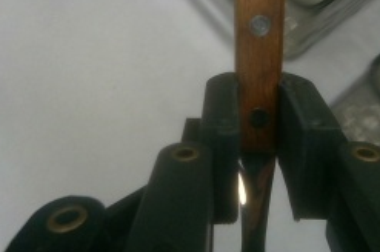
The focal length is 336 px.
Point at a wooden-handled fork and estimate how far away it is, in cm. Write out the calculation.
Pixel: (259, 8)
Opposite edges: (237, 76), (280, 76)
Span in the image = 280 - 237 = 43 px
Actual span ~ 1.1 cm
Depth = focal length * actual span / span in the image = 336 * 1.1 / 43 = 8.6 cm
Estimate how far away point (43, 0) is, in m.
0.247
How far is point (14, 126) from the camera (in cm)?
22.0
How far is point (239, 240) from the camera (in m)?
0.196
